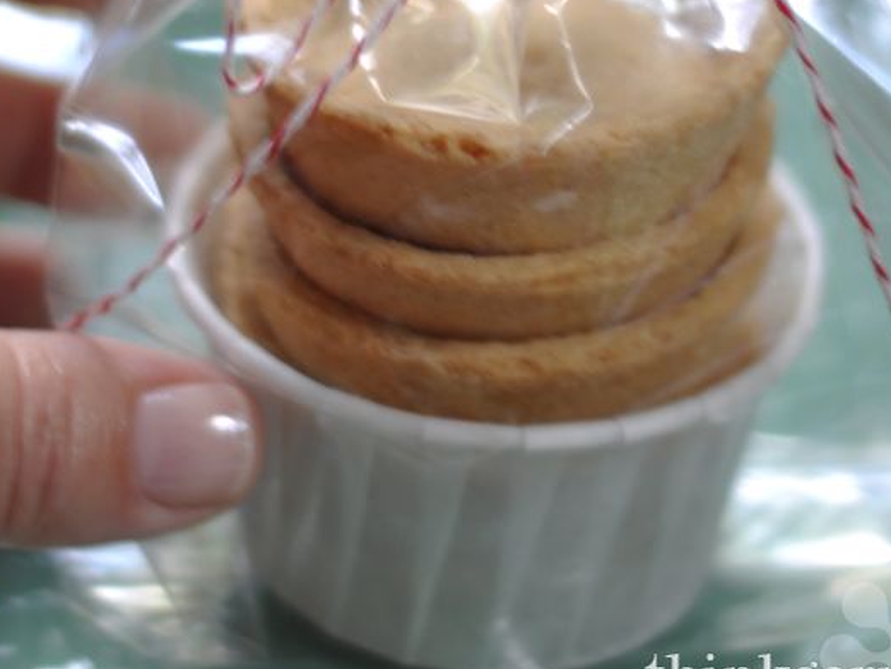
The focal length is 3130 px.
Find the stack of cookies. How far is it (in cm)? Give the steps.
Location: (500, 178)
Edges: (236, 96), (765, 264)
Apparent size = sqrt((765 - 236)^2 + (264 - 96)^2) = 555 px
True size: about 5.4 cm
Distance from the camera = focal length * true size / apparent size = 3130 * 5.4 / 555 = 30.5 cm
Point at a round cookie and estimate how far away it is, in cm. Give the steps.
Location: (496, 363)
Edges: (221, 305), (758, 351)
Apparent size = sqrt((758 - 221)^2 + (351 - 305)^2) = 539 px
True size: about 5.2 cm
Distance from the camera = focal length * true size / apparent size = 3130 * 5.2 / 539 = 30.2 cm
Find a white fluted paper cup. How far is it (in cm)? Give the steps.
Location: (495, 493)
Edges: (243, 517), (734, 471)
Apparent size = sqrt((734 - 243)^2 + (517 - 471)^2) = 493 px
True size: about 4.9 cm
Distance from the camera = focal length * true size / apparent size = 3130 * 4.9 / 493 = 31.1 cm
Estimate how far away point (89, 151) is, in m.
0.328
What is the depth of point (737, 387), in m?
0.309
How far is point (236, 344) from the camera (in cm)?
31.0
